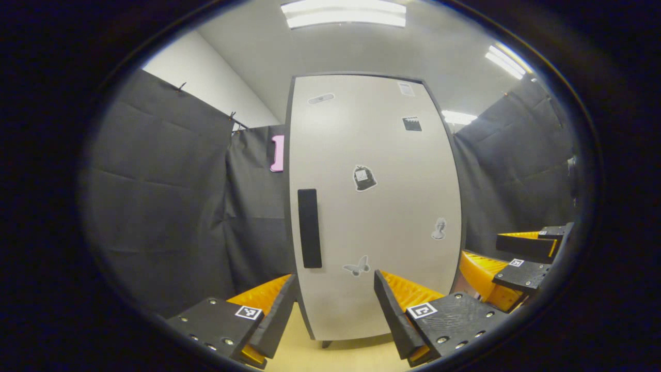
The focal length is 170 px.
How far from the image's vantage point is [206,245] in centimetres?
74.8

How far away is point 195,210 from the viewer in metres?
0.741

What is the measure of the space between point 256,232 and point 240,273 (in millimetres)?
373

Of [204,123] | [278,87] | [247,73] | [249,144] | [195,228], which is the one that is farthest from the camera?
[278,87]

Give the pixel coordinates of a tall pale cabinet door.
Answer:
(372, 206)

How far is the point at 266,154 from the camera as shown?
117.3cm

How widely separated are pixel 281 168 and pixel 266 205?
31.9 cm

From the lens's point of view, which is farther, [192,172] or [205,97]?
[205,97]

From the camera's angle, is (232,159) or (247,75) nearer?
(232,159)

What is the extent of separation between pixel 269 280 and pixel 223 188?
0.783 m

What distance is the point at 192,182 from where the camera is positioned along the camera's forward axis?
29.65 inches

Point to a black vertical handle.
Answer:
[309,228]

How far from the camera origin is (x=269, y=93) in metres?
2.176

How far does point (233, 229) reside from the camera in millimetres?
925

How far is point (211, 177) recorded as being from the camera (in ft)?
3.009

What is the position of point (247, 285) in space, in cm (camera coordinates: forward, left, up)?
(84.3, 56.6, -76.2)

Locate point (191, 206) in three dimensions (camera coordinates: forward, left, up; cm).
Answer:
(71.6, 81.4, -12.5)

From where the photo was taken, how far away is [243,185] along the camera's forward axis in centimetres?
103.9

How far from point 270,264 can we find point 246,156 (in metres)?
0.898
